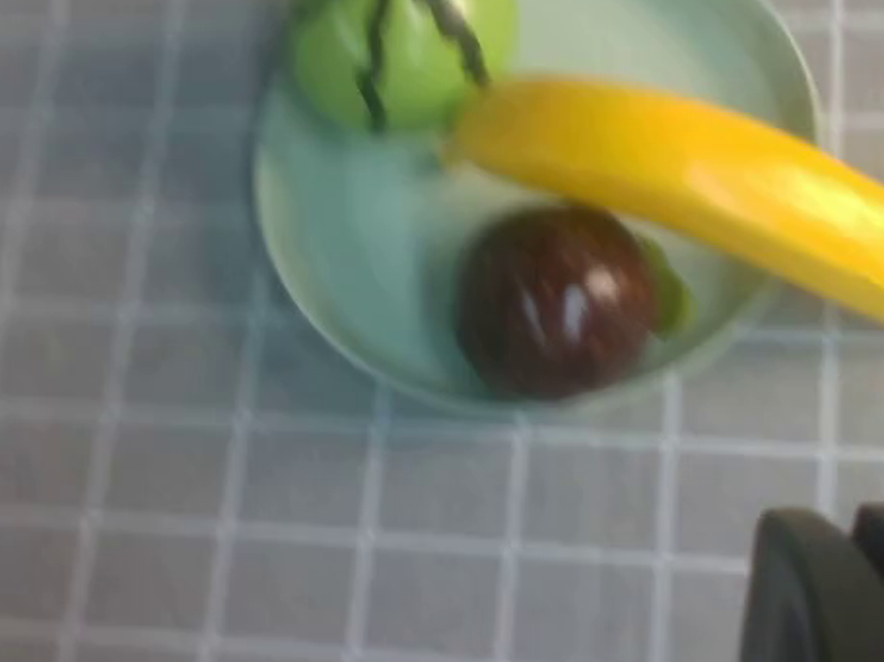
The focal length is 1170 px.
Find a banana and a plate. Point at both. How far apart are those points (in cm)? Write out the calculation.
Banana: at (723, 195), depth ≈ 33.2 cm
Plate: at (346, 247), depth ≈ 41.6 cm
Difference in the image plane ≈ 10.9 cm
Depth difference = 41.6 − 33.2 = 8.4 cm
Distance = √(difference in the image plane² + depth difference²) = √(10.9² + 8.4²) = 13.8 cm
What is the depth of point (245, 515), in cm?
40.1
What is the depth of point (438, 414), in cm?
40.0
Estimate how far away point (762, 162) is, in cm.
33.2
